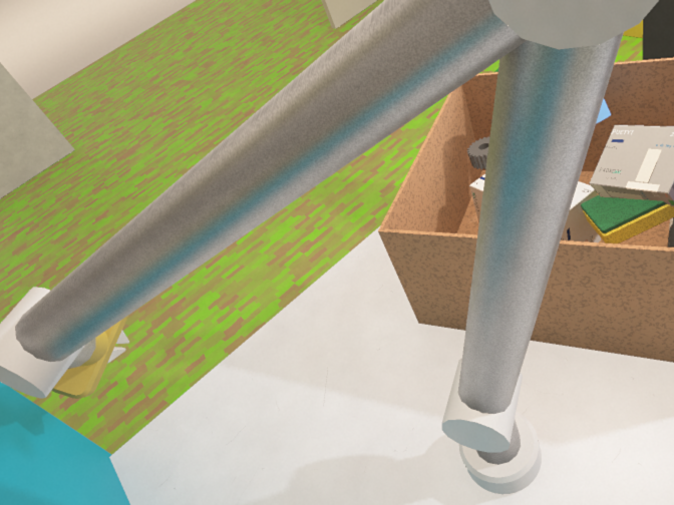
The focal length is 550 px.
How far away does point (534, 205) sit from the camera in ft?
0.83

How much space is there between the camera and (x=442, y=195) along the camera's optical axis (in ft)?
2.38

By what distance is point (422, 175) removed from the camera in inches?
26.20

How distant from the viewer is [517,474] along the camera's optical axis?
0.50 m

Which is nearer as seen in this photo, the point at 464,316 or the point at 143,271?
the point at 143,271

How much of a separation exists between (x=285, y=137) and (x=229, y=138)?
0.04 metres

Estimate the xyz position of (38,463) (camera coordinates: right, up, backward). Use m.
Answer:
(-0.288, -0.205, -0.555)

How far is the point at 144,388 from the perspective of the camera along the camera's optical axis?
68.44 inches

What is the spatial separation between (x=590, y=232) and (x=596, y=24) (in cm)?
49.8

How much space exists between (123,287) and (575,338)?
1.524 ft

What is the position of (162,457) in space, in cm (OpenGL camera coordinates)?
(-21.7, -25.7, -70.6)

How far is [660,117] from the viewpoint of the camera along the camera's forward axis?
663 mm

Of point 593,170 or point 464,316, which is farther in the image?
point 593,170

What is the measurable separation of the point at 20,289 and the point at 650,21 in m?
2.46

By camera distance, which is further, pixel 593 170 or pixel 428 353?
pixel 593 170

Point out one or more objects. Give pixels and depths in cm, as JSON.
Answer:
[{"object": "box", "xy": [647, 162], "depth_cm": 52.1}]

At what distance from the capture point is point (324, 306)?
0.78 meters

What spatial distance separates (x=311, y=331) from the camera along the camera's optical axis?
0.76m
